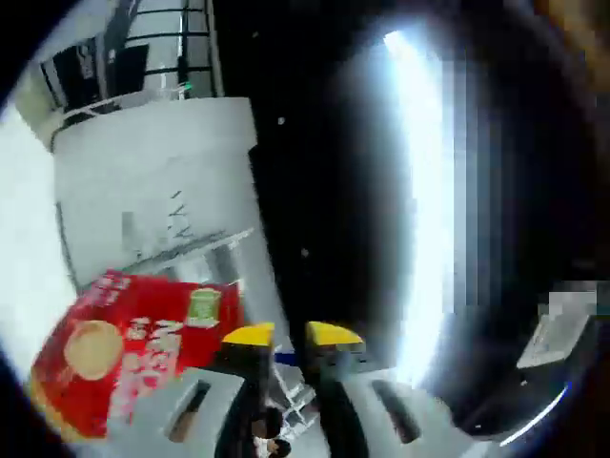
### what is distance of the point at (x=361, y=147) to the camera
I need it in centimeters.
162.2

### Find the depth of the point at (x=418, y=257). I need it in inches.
65.8

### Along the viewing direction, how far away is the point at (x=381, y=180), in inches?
64.7

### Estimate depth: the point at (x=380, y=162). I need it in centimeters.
157.5

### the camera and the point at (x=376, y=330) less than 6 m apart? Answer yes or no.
yes

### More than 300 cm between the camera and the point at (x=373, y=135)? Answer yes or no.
no

